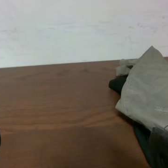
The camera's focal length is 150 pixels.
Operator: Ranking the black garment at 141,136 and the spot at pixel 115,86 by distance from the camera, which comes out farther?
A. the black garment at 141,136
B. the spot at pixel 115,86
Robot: B. the spot at pixel 115,86
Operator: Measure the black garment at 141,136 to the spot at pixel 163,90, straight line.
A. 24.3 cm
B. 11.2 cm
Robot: B. 11.2 cm
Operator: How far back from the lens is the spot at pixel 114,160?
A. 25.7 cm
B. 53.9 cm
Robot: A. 25.7 cm
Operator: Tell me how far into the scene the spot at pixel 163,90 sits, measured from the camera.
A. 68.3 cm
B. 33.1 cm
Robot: B. 33.1 cm
